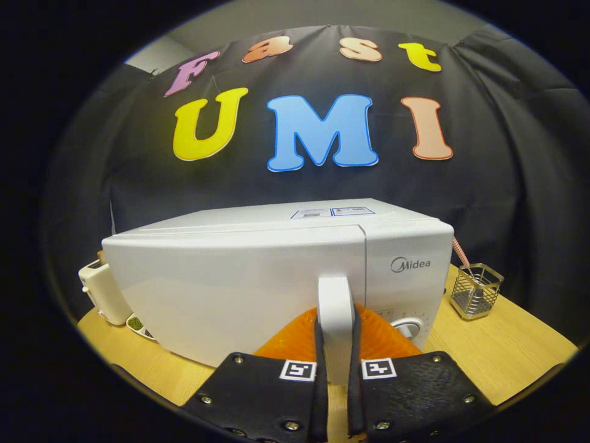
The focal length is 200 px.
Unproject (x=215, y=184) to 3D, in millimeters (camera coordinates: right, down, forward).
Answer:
(-260, -135, 604)

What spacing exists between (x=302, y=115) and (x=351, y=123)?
15.0cm

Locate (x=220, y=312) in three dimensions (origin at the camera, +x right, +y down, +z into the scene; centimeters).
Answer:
(-6.7, 8.5, 14.6)

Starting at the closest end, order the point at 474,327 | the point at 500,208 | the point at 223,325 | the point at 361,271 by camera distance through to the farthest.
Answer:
the point at 361,271 → the point at 223,325 → the point at 474,327 → the point at 500,208

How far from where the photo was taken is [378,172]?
1.739 ft

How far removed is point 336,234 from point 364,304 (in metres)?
0.065

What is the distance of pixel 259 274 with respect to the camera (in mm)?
134

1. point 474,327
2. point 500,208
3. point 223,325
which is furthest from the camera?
point 500,208

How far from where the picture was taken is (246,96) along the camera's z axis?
0.553 meters

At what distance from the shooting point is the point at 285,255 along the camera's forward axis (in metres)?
0.129

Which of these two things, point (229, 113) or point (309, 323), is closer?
point (309, 323)

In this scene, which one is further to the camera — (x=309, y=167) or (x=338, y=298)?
(x=309, y=167)

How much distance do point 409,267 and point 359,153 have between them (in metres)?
0.497

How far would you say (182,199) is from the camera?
2.059 feet

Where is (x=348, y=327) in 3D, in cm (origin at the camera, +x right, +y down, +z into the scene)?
(2.8, 7.1, 9.9)

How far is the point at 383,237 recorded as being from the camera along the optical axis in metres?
0.119

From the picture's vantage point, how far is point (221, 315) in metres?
0.147

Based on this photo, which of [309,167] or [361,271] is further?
[309,167]

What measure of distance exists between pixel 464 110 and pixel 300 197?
2.306 feet

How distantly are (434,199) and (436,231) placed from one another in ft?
1.669

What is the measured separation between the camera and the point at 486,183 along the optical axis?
0.427 metres

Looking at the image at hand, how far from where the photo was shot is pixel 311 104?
0.529 meters

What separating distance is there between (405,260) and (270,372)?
11.5 centimetres
